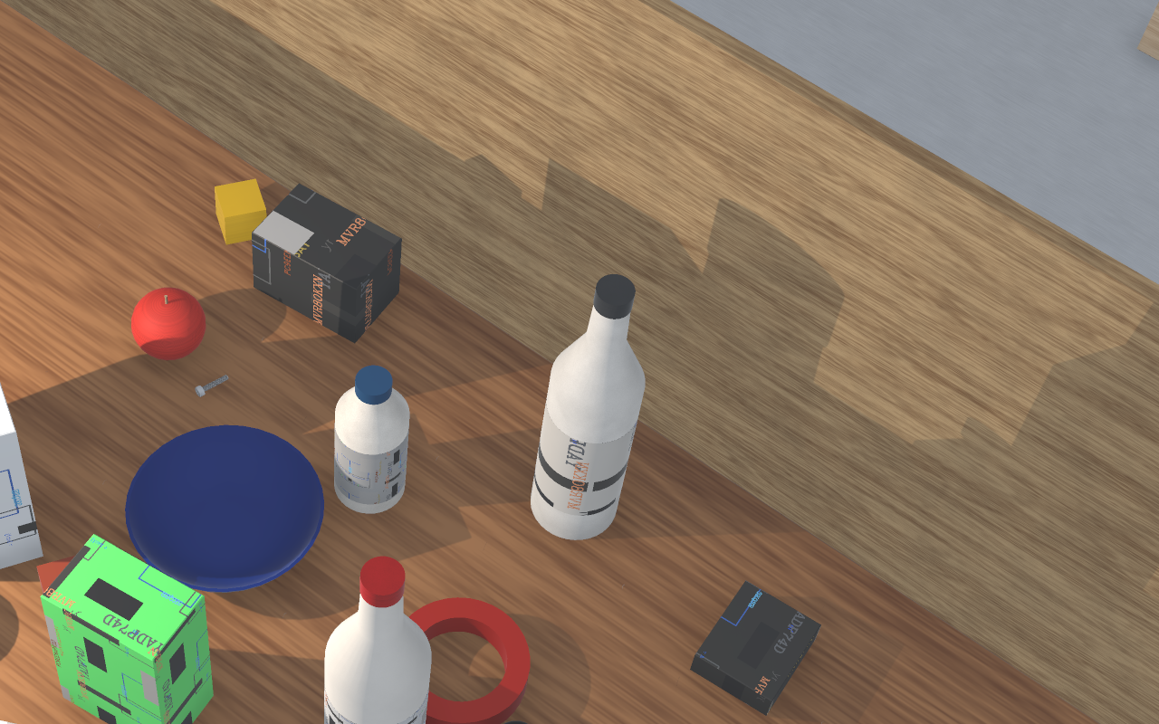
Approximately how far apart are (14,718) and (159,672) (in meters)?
0.185

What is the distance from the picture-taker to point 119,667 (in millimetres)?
1454

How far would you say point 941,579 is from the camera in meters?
2.078

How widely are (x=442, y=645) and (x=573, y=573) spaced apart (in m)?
0.132

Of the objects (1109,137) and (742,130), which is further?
(1109,137)

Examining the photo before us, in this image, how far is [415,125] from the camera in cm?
213.4

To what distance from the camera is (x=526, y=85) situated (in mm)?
1972

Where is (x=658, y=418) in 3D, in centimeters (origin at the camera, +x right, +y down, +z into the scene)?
(8.9, 6.3, 220.9)

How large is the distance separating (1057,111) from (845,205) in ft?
4.952

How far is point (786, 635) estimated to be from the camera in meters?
1.635

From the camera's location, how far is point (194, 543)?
5.423ft

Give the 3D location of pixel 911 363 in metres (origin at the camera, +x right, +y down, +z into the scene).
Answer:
(0.317, 0.001, 1.884)

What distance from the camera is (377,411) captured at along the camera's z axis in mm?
1596

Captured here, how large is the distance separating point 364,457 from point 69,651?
0.286 metres

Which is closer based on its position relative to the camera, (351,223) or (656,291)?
(351,223)

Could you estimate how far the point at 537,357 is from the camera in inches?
71.27

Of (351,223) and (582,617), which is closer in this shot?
(582,617)
